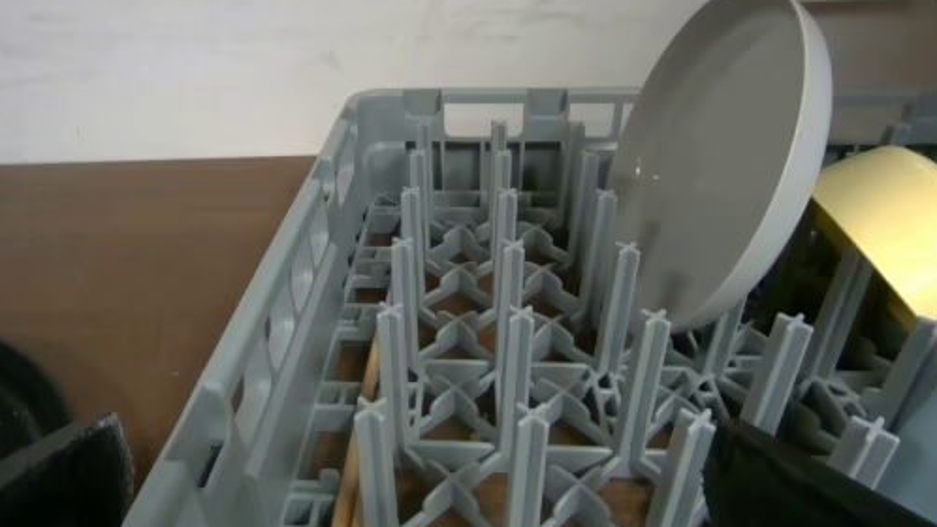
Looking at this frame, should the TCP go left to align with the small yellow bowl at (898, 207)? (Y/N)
N

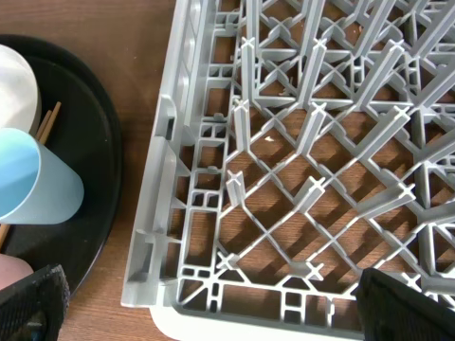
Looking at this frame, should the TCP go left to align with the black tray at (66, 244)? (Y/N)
Y

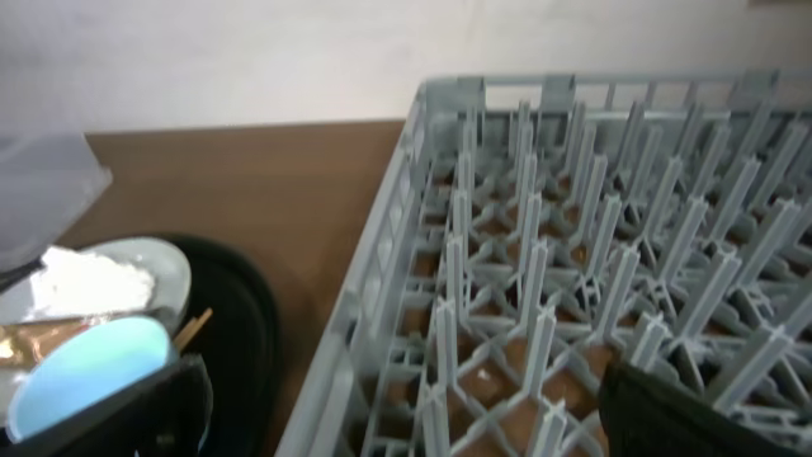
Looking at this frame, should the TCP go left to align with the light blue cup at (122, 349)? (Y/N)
Y

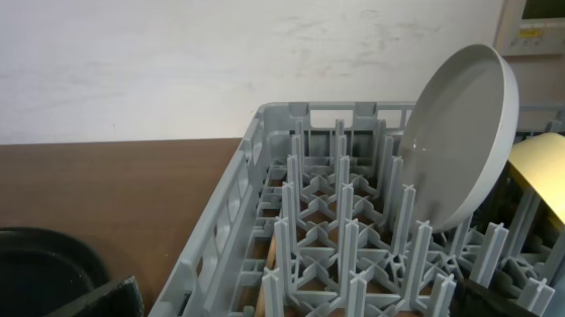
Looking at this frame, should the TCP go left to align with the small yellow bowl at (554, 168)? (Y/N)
N

